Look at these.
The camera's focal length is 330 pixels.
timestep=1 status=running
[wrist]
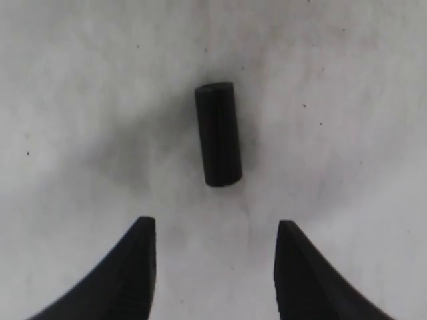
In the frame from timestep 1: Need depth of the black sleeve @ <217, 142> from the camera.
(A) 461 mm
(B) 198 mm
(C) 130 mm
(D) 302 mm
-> C
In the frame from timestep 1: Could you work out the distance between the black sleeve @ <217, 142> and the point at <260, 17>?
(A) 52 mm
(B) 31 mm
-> A
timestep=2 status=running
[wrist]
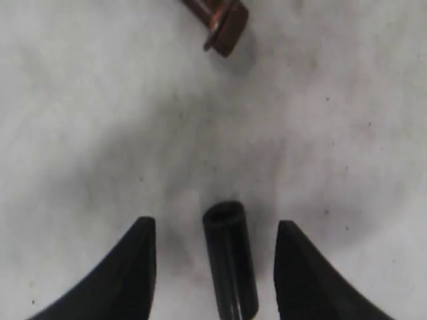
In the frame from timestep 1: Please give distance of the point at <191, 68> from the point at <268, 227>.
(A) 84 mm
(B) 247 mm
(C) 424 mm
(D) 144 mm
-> A
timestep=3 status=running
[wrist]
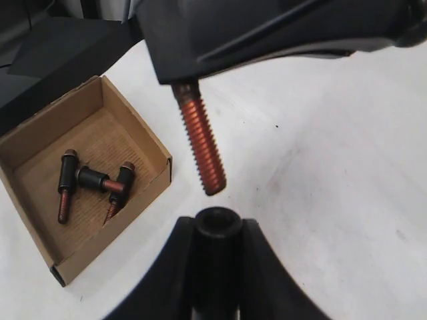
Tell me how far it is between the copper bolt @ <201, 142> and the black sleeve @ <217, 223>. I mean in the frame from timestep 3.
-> 26 mm
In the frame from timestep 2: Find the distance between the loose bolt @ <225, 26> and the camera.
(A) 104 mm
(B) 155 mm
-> A
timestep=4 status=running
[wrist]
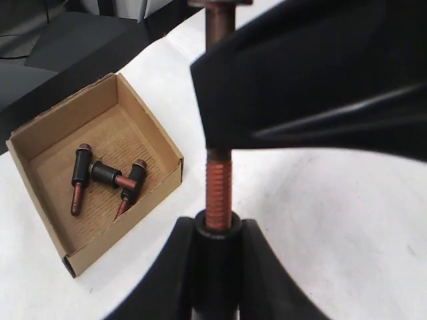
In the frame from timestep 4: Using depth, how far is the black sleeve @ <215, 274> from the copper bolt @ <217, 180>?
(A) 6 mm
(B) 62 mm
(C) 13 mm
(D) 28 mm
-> D
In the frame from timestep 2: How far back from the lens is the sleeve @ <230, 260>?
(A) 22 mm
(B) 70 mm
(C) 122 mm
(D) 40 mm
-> C
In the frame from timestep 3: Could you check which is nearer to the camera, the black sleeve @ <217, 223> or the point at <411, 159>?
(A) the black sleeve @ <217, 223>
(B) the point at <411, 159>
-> A
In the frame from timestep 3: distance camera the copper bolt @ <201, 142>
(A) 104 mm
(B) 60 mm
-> A
